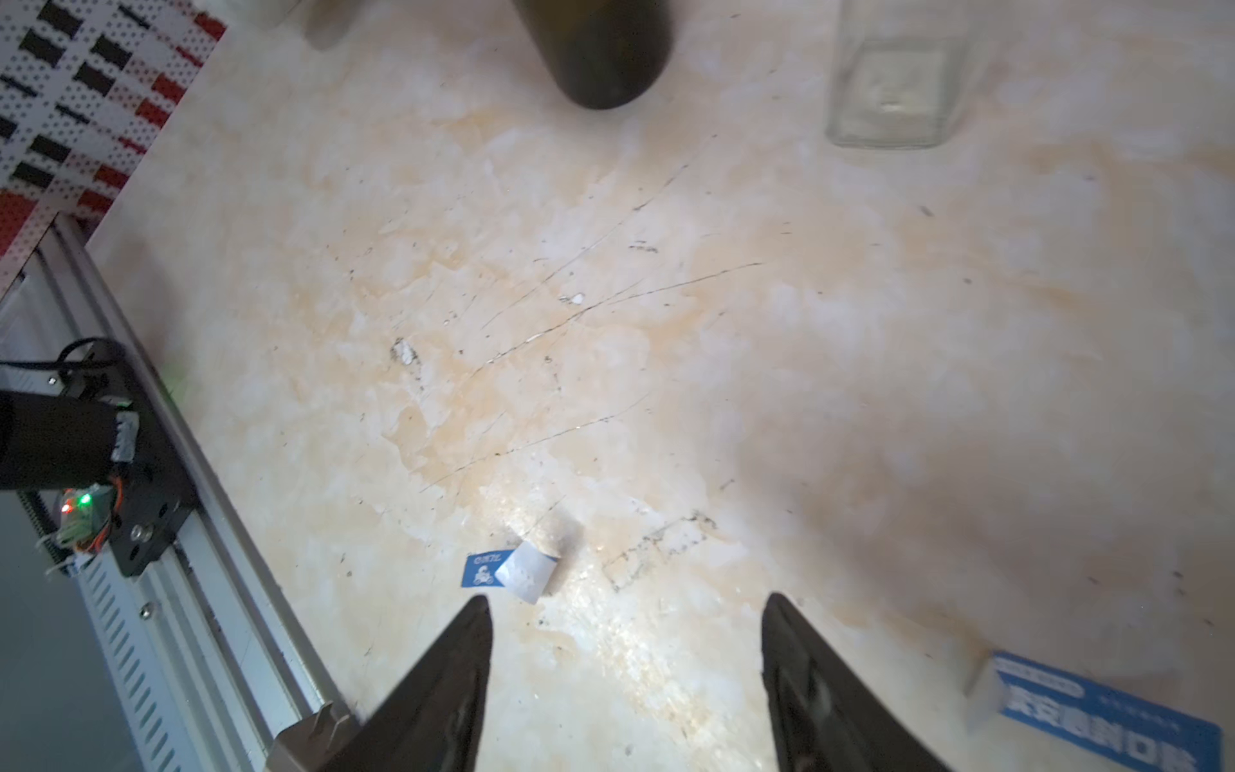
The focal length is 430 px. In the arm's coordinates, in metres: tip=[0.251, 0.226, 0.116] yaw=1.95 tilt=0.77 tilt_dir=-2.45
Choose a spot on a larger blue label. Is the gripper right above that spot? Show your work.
Larger blue label: pixel (1095, 722)
Going straight down, the gripper lands at: (694, 564)
Offset right in the picture ≈ 0.135 m
Offset up in the picture ≈ -0.042 m
Picture right, in the arm's axes = (cos(yaw), sin(yaw)) = (cos(1.95), sin(1.95)) = (-0.370, 0.929)
Picture up, in the arm's axes = (-sin(yaw), cos(yaw)) = (-0.929, -0.370)
Move = offset right · picture right + offset up · picture up = 0.135 · (-0.370, 0.929) + (-0.042) · (-0.929, -0.370) = (-0.011, 0.141) m
New position = tip + move = (0.251, 0.226) + (-0.011, 0.141) = (0.240, 0.367) m
Length of the move = √((-0.011)² + 0.141²) = 0.141 m
Lined up (within 0.02 m)? 0.141 ≥ 0.02, so no
